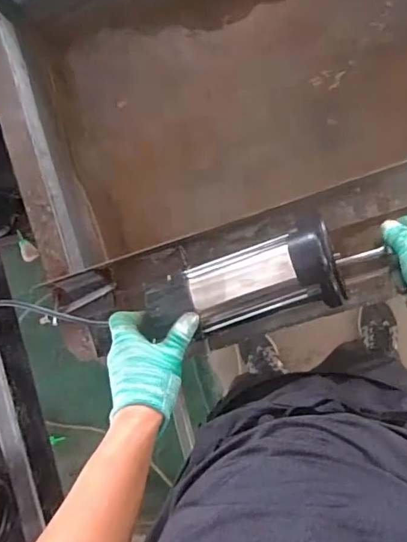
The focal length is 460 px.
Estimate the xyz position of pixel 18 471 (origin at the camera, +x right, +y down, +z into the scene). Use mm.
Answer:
(-257, 293, 715)

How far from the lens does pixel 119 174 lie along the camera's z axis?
818mm

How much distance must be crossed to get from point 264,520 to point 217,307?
273 mm

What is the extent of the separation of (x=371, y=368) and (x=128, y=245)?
19.25 inches

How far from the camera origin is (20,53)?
751 mm

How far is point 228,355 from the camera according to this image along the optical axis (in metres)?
1.38

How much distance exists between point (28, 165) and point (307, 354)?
0.90 m

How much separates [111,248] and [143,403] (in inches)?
17.59

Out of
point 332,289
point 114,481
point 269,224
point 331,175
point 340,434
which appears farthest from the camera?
point 331,175

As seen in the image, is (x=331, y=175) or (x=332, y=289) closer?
(x=332, y=289)

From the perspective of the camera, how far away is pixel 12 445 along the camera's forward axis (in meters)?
0.72

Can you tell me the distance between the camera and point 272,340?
1.33m

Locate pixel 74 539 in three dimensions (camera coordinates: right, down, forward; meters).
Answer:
(-0.104, 0.230, 0.409)

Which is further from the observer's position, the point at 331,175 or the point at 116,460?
the point at 331,175

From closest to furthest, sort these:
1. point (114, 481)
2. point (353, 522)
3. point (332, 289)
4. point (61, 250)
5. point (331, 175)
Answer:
point (353, 522), point (114, 481), point (332, 289), point (61, 250), point (331, 175)

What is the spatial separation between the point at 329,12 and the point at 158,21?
0.976 ft

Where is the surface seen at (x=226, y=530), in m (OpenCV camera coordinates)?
(0.018, 0.175, 0.303)

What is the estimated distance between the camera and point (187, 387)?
1425 mm

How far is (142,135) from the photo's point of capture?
2.552ft

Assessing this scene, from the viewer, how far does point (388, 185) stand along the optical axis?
55.8 cm

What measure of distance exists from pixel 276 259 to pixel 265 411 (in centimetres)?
16.9

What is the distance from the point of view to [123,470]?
0.44 m

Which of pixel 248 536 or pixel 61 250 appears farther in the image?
pixel 61 250
